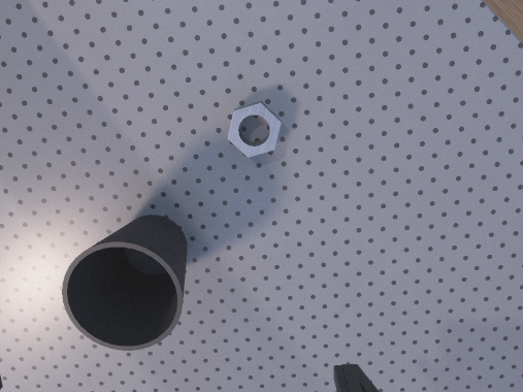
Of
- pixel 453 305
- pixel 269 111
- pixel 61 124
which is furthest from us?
pixel 453 305

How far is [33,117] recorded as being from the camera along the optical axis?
32.2 centimetres

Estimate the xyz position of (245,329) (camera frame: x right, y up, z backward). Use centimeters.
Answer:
(-1.2, -10.5, -36.6)

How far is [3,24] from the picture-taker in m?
0.305

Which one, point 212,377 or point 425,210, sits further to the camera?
point 212,377

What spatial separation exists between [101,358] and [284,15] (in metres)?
0.296

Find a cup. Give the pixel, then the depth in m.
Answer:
(129,284), 0.331 m

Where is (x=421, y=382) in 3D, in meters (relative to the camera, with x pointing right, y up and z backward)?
(0.130, -0.151, -0.377)

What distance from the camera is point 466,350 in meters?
0.369

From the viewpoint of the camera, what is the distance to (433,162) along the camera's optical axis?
1.071 ft

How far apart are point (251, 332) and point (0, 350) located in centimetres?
20.3

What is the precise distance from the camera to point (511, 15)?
1.004 meters

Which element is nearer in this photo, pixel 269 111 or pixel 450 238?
pixel 269 111

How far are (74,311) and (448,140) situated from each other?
0.877ft

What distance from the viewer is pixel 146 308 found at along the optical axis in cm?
31.2

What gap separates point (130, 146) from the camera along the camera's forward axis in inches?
12.86

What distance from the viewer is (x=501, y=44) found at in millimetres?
304

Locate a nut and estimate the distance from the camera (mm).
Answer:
(247,143), 309 mm

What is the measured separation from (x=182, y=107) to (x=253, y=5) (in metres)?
0.081
